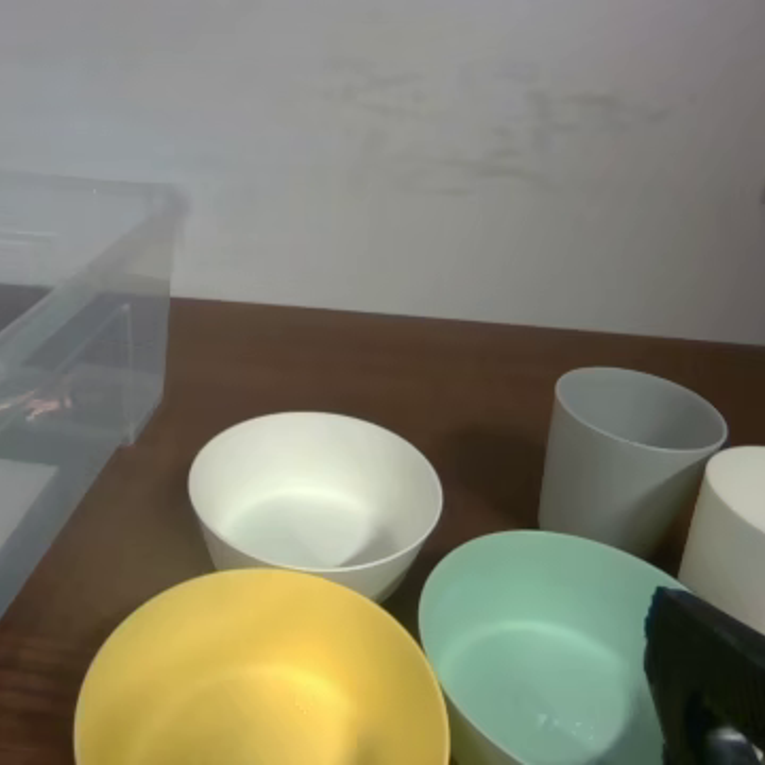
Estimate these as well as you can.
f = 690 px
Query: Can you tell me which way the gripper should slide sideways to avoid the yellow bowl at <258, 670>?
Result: right
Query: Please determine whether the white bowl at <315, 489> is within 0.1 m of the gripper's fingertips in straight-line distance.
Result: no
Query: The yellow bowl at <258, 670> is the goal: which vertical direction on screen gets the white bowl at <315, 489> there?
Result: down
